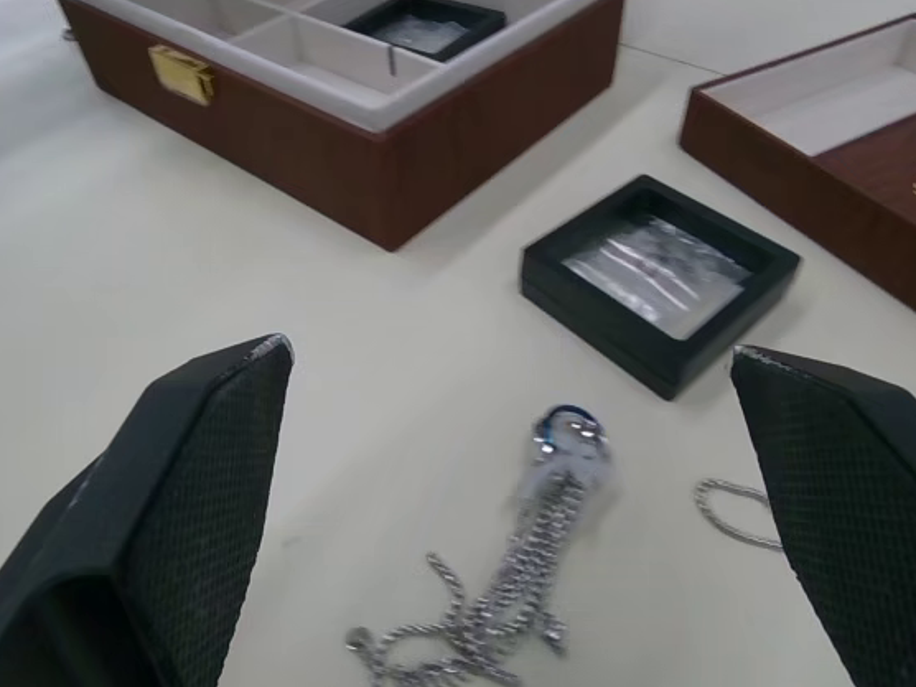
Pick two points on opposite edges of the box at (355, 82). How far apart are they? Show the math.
True size ≈ 26.8 cm
Opposite edges: (96, 82), (610, 82)
Size in the image = 610 − 96 = 514 px
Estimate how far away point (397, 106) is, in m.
0.219
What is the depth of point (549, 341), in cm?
21.8
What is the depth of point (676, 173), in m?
0.283
